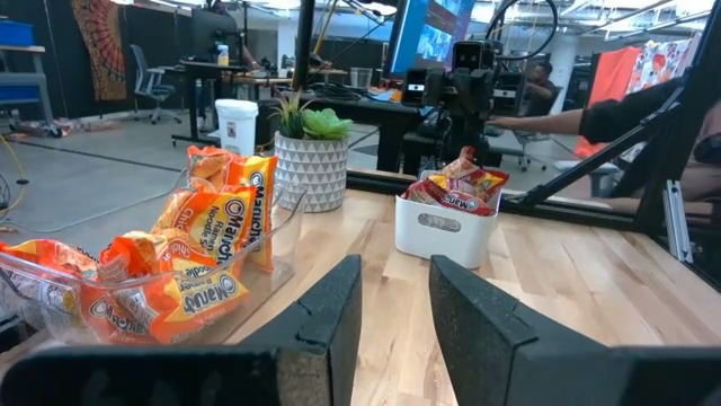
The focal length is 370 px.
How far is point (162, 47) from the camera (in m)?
5.257
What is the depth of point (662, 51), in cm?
336.2
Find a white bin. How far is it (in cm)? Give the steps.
Position in the image: (237, 111)
Opposite edges: (219, 127), (255, 127)
Apparent span = 255 - 219 = 36 px
Actual span ≈ 42.4 cm
Depth = focal length · actual span / apparent span = 370 · 42.4 / 36 = 435.8 cm
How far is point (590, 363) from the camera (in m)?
0.042
